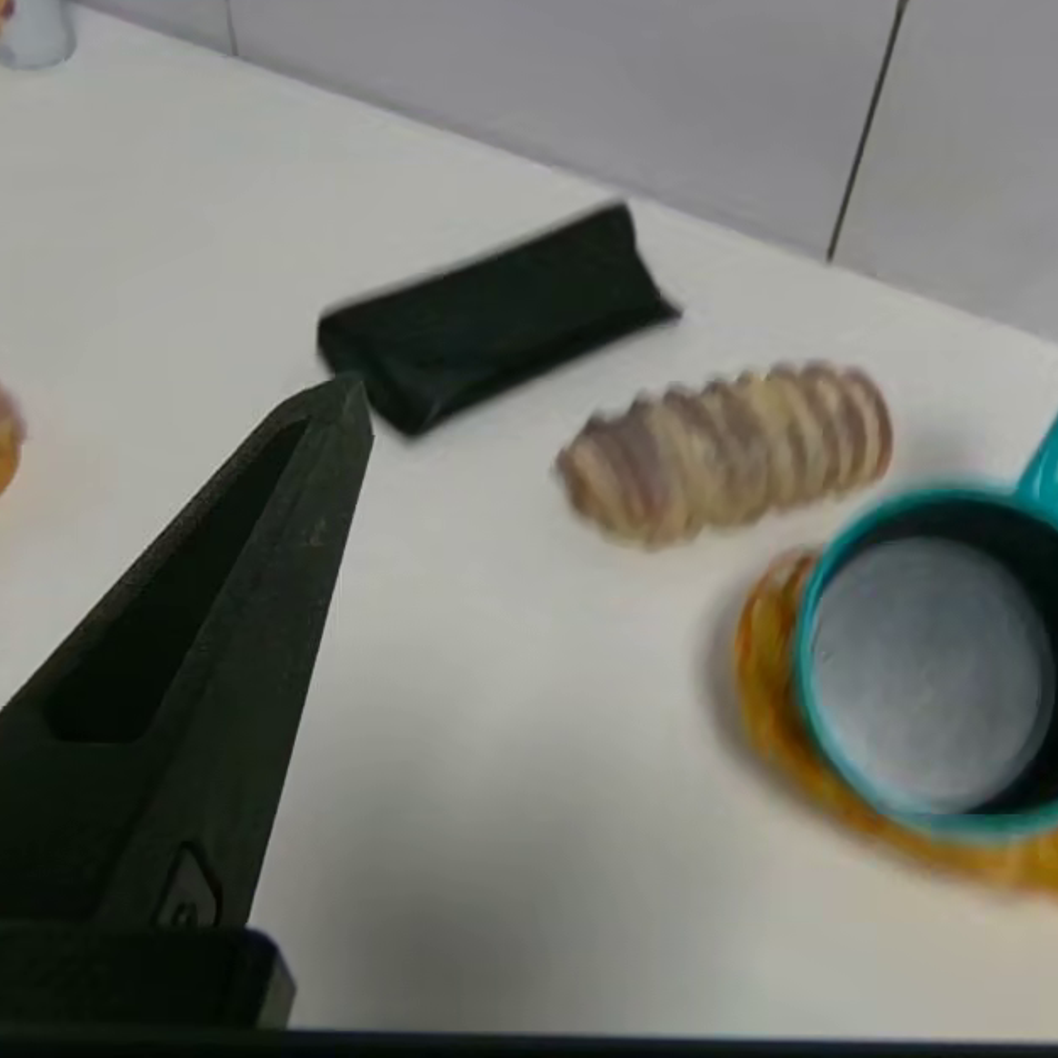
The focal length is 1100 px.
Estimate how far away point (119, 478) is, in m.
0.474
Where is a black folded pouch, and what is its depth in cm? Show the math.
Pixel: (498, 314)
Opposite edges: (467, 262), (522, 384)
Apparent size = √((522 − 467)² + (384 − 262)²) = 134 px
Real size ≈ 6.6 cm
Depth = focal length × real size / apparent size = 1100 × 6.6 / 134 = 54.2 cm
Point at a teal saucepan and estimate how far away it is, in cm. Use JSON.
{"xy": [964, 679], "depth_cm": 39.0}
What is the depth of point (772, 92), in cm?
57.6
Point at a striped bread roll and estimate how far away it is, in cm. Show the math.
Pixel: (727, 447)
Opposite edges: (566, 494), (888, 410)
Apparent size = √((888 − 566)² + (494 − 410)²) = 333 px
Real size ≈ 15.3 cm
Depth = focal length × real size / apparent size = 1100 × 15.3 / 333 = 50.5 cm
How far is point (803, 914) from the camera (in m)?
0.381
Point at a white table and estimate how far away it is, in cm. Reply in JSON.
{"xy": [490, 787], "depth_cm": 40.0}
